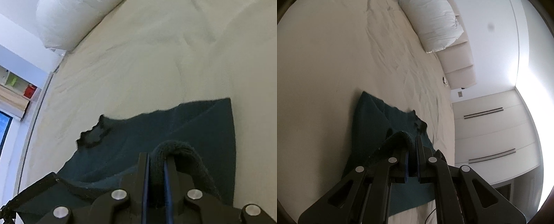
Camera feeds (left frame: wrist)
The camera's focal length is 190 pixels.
Compared with the surface at 47,150, is the surface at 235,174 farther from the camera? True or false?
=> False
Between the surface at 112,132 and the surface at 272,15, which is at greater depth?
=> surface at 112,132
The surface at 197,106 or the surface at 82,211, which one's closer?
=> surface at 82,211
